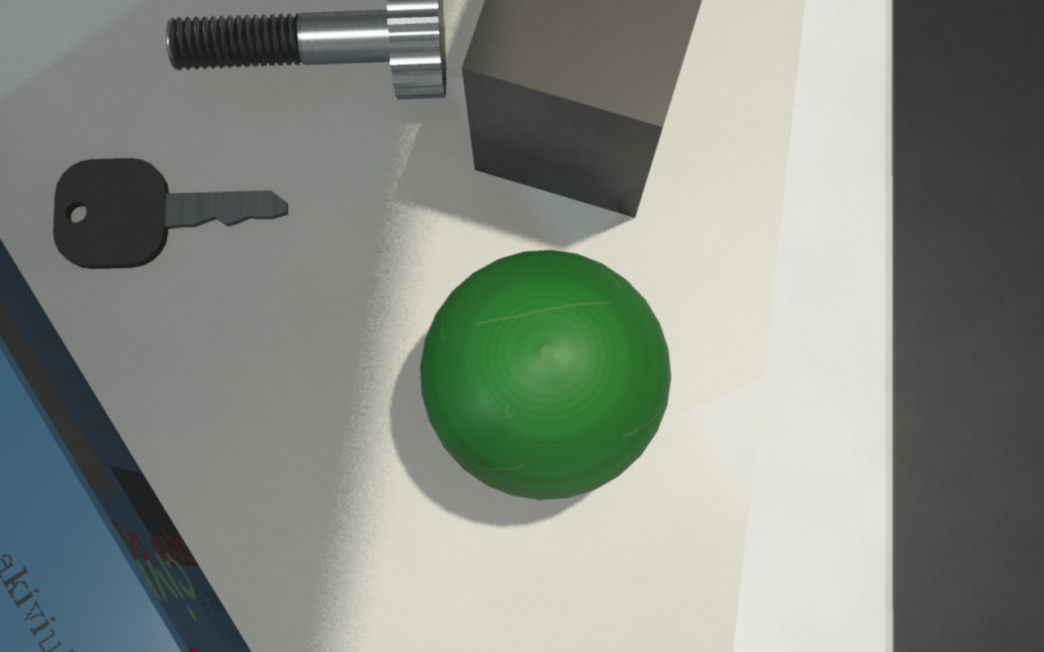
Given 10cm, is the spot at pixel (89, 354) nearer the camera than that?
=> No
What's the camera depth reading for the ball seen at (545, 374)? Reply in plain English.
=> The camera depth at the ball seen at (545, 374) is 19.3cm.
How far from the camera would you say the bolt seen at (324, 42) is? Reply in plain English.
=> The bolt seen at (324, 42) is at a depth of 23.2cm.
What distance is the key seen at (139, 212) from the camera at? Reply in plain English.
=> The camera depth at the key seen at (139, 212) is 24.0cm.
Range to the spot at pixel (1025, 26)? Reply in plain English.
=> Relative to the camera, the spot at pixel (1025, 26) sits at a depth of 128.3cm.
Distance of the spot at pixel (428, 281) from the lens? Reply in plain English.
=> In camera coordinates, the spot at pixel (428, 281) has a depth of 24.0cm.
